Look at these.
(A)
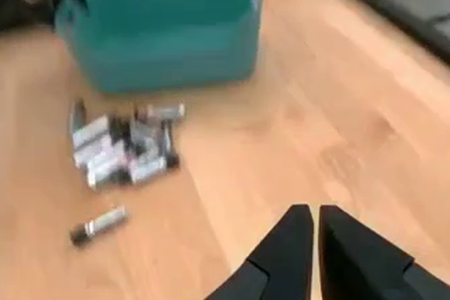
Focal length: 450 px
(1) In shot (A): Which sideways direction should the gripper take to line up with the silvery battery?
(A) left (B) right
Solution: (A)
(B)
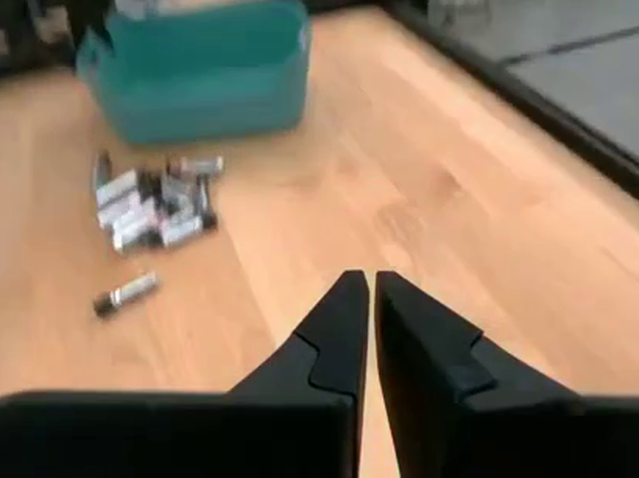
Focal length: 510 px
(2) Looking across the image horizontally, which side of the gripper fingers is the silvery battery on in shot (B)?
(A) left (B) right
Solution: (A)
